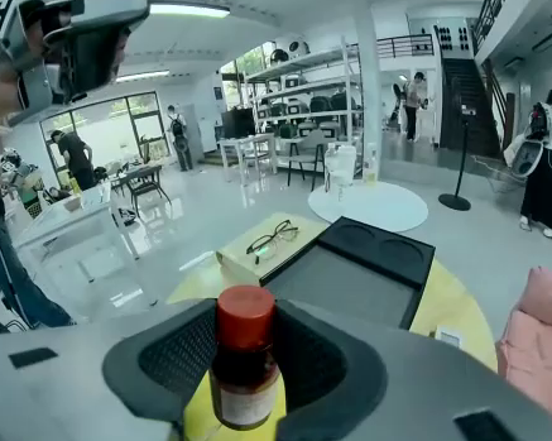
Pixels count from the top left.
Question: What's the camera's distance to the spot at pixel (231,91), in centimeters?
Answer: 564.2

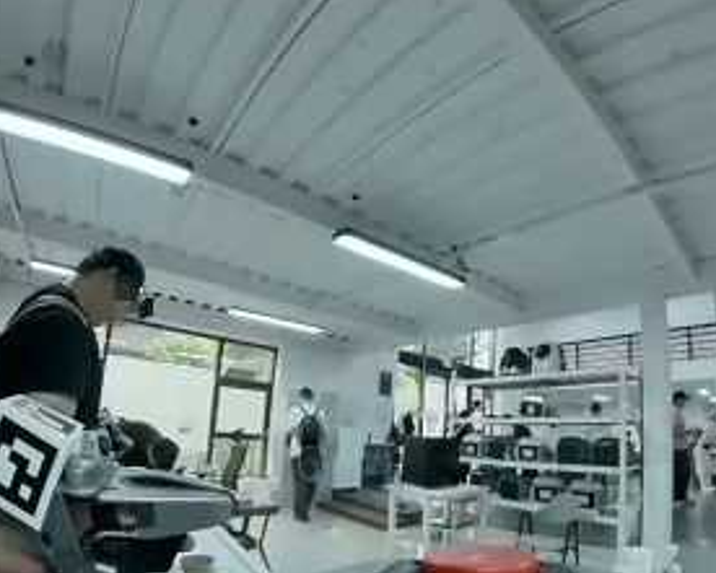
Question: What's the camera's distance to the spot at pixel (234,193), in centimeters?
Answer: 294.5

